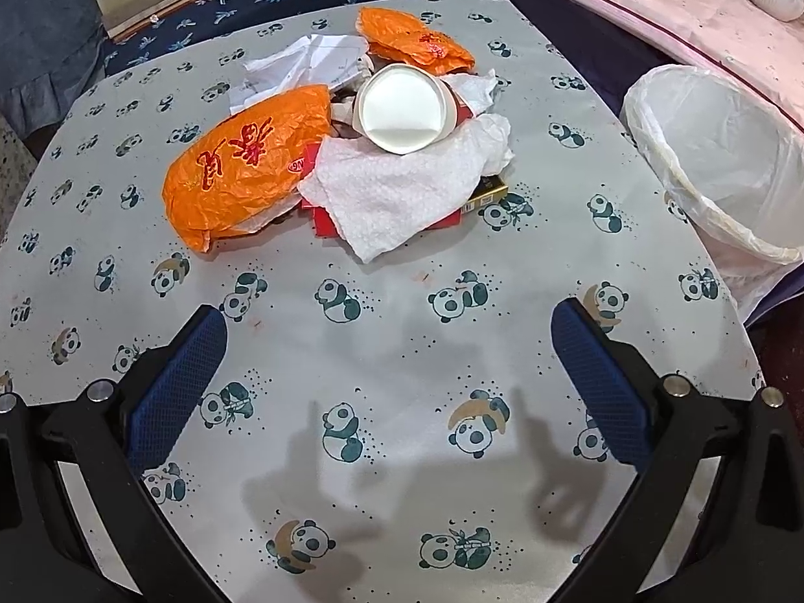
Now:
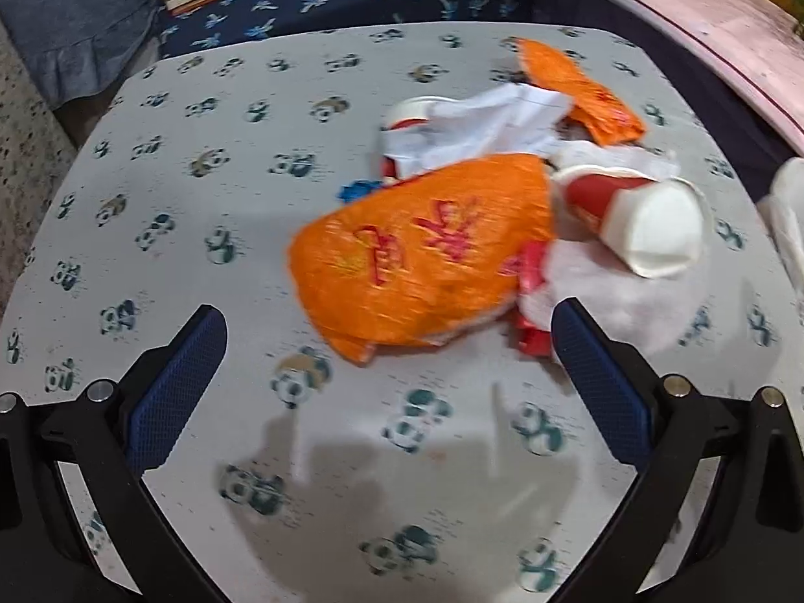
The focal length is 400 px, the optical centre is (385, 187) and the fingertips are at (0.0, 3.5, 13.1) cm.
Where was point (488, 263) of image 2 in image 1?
[277, 162]
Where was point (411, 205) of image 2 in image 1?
[229, 133]
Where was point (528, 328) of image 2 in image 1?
[311, 208]
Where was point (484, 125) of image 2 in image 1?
[287, 71]
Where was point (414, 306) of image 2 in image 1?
[226, 200]
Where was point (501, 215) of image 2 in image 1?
[286, 127]
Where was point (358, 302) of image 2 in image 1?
[193, 202]
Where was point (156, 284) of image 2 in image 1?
[87, 232]
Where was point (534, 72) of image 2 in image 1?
[367, 31]
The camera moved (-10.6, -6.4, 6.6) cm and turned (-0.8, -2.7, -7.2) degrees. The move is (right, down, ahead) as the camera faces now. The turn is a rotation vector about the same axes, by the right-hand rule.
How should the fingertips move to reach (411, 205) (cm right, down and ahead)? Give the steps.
Same point in image 1: (229, 133)
Lens distortion: too large to triangulate
Depth by eye ≈ 20.3 cm
Right of the camera = (x − centre x) × depth / focal length = (411 − 385) × 20.3 / 400 = 1.3 cm
Down from the camera = (y − centre y) × depth / focal length = (205 − 187) × 20.3 / 400 = 0.9 cm
Offset = (right, down, depth) − fingertips = (1.3, 0.9, 20.3) − (0.0, 3.5, 13.1) = (1.3, -2.6, 7.2) cm
Between the fingers? no
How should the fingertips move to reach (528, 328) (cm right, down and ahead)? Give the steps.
Same point in image 1: (311, 208)
Lens distortion: too large to triangulate
Depth by eye ≈ 17.7 cm
Right of the camera ≈ 6.9 cm
Down from the camera ≈ 6.8 cm
Offset = (right, down, depth) − fingertips = (6.9, 6.8, 17.7) − (0.0, 3.5, 13.1) = (6.9, 3.3, 4.6) cm
Between the fingers? no
